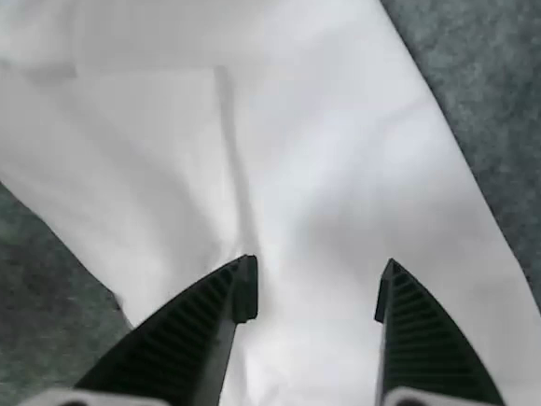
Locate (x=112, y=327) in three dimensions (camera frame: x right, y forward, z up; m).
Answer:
(-0.068, 0.187, -0.054)

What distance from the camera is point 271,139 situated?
15.6 cm

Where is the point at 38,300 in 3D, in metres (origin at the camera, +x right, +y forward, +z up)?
(-0.097, 0.182, -0.041)

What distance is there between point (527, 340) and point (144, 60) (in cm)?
20.0

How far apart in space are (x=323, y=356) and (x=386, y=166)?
93 mm

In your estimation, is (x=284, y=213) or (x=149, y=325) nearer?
(x=149, y=325)

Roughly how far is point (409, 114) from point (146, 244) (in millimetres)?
114

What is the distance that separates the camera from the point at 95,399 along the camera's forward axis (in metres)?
0.074

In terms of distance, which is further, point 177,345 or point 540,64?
point 540,64

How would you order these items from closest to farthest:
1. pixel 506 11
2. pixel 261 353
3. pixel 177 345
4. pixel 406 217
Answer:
pixel 177 345
pixel 506 11
pixel 406 217
pixel 261 353

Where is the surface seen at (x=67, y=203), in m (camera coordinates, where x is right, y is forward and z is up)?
(-0.078, 0.166, 0.000)

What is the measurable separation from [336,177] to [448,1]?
0.232 feet

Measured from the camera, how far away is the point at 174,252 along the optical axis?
0.569 feet

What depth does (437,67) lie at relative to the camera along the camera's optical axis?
146 mm

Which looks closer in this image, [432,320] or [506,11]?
[432,320]

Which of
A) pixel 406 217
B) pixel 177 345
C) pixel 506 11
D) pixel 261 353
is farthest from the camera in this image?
pixel 261 353

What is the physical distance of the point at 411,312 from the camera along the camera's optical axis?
103 mm

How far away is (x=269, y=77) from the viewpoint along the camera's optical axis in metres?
0.148

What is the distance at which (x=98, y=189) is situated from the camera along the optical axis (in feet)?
0.537

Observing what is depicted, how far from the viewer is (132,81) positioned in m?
0.149

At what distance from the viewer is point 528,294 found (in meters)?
0.180

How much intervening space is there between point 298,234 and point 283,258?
0.012 m

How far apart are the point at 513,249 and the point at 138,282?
15.7cm
